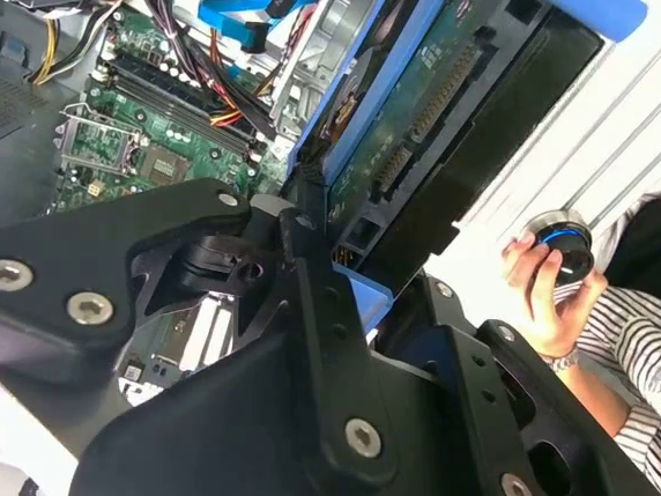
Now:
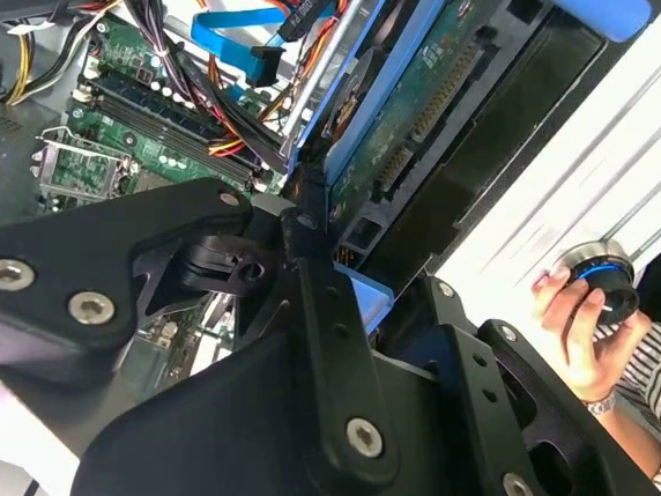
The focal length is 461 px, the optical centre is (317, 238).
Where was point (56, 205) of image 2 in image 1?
[74, 175]
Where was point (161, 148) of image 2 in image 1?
[168, 123]
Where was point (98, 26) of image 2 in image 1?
[115, 14]
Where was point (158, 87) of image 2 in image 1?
[167, 68]
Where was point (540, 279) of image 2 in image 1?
[509, 244]
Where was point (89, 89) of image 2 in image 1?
[106, 70]
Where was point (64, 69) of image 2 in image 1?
[83, 53]
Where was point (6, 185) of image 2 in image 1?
[33, 153]
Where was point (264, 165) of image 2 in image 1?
[258, 136]
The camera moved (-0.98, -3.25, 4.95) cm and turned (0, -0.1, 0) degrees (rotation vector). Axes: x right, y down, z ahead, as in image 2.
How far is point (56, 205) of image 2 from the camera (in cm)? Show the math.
Match in image 1: (74, 175)
Lens distortion: small
Without the rotation = (74, 175) rotated by (0, 0.1, 0) degrees = (75, 175)
Disparity in y = 175 - 205 = -30 px
Pixels from centre = 175 - 238 = -63 px
Depth = (focal length × move down - pixels from centre × move ahead) / disparity = (461 × (-3.25) - (-63) × 4.95) / (-30) = (-1498.25 - (-311.85)) / (-30) = -1186.4 / (-30) = 39.5 cm
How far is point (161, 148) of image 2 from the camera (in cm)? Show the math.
Match in image 1: (168, 123)
Lens distortion: small
Without the rotation = (168, 123) rotated by (0, 0.1, 0) degrees = (169, 123)
Disparity in y = 123 - 148 = -25 px
Pixels from centre = 123 - 238 = -115 px
Depth = (focal length × move down - pixels from centre × move ahead) / disparity = (461 × (-3.25) - (-115) × 4.95) / (-25) = (-1498.25 - (-569.25)) / (-25) = -929 / (-25) = 37.2 cm
